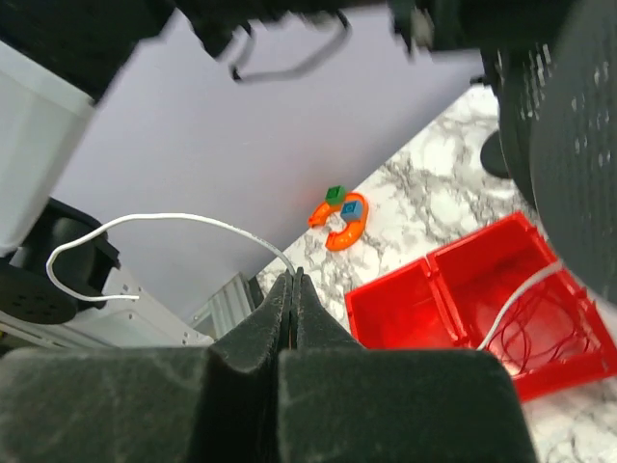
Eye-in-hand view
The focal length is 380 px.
Range to the spot at <242, 121>?
(A) 46 centimeters (B) 65 centimeters (C) 93 centimeters
B

How much extra depth does the spot at <209, 106> have over the spot at <268, 350>?
(A) 54 centimeters (B) 26 centimeters
A

Estimate how far the spot at <268, 350> lies from the spot at <190, 93> in the physical scene.
(A) 61 centimeters (B) 121 centimeters (C) 31 centimeters (D) 15 centimeters
A

The spot at <392, 172> — depth?
(A) 73 centimeters (B) 36 centimeters (C) 104 centimeters (D) 51 centimeters
A

If I'm looking through this camera, how far away is the spot at <378, 134>?
(A) 75 centimeters (B) 117 centimeters (C) 49 centimeters (D) 181 centimeters
A

